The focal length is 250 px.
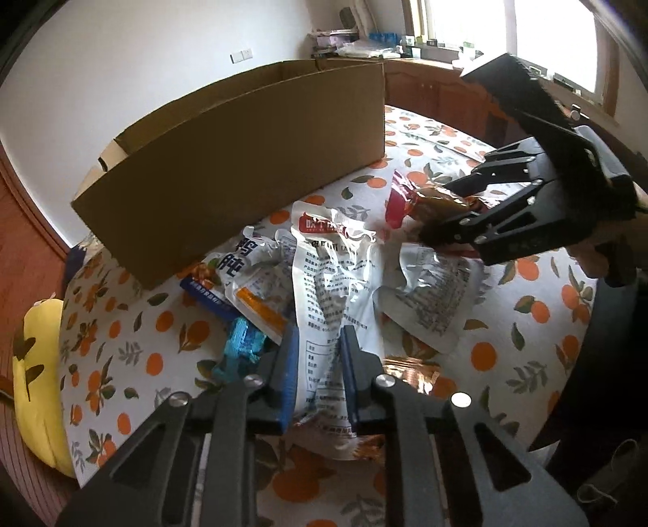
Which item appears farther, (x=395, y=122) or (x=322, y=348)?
(x=395, y=122)

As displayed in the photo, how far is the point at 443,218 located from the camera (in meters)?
0.173

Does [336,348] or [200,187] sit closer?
[336,348]

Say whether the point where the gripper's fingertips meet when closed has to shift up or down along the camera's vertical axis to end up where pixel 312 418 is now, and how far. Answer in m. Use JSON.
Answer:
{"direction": "down", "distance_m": 0.040}

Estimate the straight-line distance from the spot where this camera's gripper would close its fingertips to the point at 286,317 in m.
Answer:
0.035

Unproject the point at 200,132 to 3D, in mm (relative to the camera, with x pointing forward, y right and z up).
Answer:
(140, -85, 95)

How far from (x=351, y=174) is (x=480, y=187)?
0.451 ft

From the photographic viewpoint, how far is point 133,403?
0.441 feet

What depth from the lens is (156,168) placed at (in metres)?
0.137

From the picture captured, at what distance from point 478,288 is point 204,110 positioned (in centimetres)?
41.3

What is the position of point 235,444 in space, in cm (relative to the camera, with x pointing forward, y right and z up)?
(4.9, -2.2, -4.5)

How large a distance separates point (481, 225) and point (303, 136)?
158mm

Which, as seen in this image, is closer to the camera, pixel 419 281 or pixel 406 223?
pixel 419 281

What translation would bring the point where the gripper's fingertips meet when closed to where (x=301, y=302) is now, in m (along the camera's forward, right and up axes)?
(0.006, -0.011, 0.016)

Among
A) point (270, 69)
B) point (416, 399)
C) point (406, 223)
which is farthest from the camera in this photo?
point (270, 69)

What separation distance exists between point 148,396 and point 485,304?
0.862ft

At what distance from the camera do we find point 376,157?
263mm

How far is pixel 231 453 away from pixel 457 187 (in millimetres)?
235

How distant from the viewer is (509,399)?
0.349 ft

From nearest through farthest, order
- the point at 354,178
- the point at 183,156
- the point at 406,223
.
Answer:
the point at 183,156, the point at 406,223, the point at 354,178

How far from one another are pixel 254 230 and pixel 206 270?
6.1 centimetres

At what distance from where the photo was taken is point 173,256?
195 mm

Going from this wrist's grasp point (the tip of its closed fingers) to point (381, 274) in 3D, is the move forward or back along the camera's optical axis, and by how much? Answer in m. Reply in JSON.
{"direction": "forward", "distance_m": 0.038}

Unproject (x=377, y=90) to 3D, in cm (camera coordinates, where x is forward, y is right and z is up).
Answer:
(19.5, 5.5, 17.6)

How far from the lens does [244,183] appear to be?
194mm

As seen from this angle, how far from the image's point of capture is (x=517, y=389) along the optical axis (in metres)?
0.108

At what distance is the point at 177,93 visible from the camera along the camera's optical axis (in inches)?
47.30
